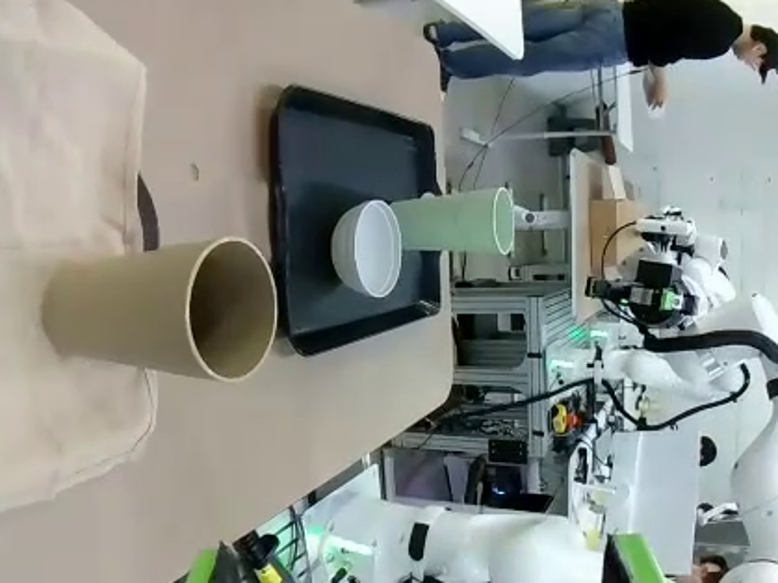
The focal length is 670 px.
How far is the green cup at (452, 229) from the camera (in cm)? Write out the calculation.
Physical size ≈ 7.2 cm
Opposite edges: (452, 194), (452, 249)
Size in pixels = 249 − 194 = 55 px
Depth = focal length × physical size ÷ size in pixels = 670 × 7.2 ÷ 55 = 87.7 cm
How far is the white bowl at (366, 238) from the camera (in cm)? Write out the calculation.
Physical size ≈ 10.3 cm
Opposite edges: (365, 203), (365, 294)
Size in pixels = 294 − 203 = 91 px
Depth = focal length × physical size ÷ size in pixels = 670 × 10.3 ÷ 91 = 75.8 cm
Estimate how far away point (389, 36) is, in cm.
88.7
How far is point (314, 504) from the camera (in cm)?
100.5
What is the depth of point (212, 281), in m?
0.432
